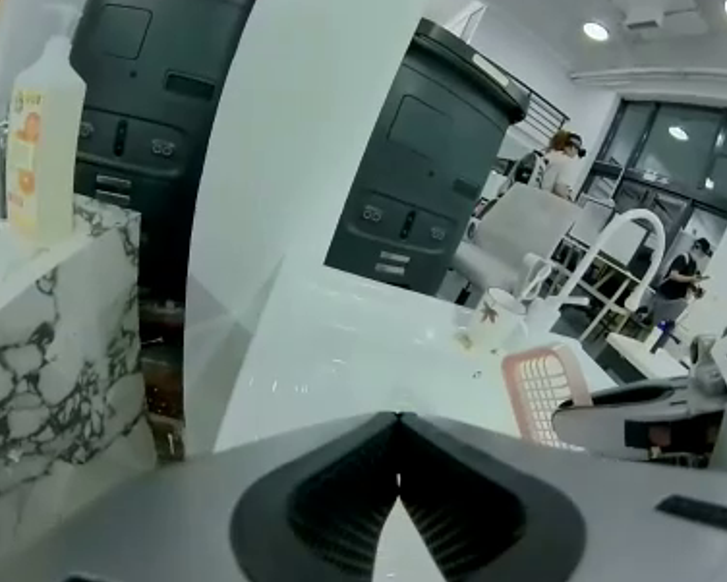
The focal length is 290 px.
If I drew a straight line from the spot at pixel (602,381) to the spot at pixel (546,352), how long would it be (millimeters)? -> The estimated distance from the spot at pixel (546,352) to the spot at pixel (602,381) is 485 millimetres.
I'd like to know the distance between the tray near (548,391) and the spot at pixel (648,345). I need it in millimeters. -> The segment joining the tray near (548,391) and the spot at pixel (648,345) has a length of 1297 millimetres.
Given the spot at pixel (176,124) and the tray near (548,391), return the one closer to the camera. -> Weighing the spot at pixel (176,124) against the tray near (548,391) for camera distance, the nearer is the tray near (548,391).
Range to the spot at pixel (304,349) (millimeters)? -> The distance from the camera to the spot at pixel (304,349) is 323 millimetres.
